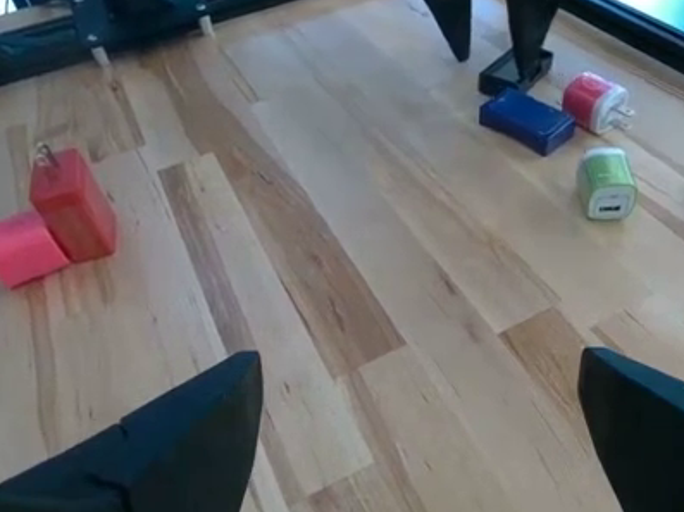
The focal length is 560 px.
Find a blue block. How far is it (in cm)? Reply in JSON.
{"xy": [516, 116], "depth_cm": 40.1}
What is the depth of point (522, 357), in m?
0.287
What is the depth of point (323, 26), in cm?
55.4
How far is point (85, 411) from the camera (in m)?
0.286
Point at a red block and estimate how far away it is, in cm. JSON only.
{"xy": [71, 206], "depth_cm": 33.0}
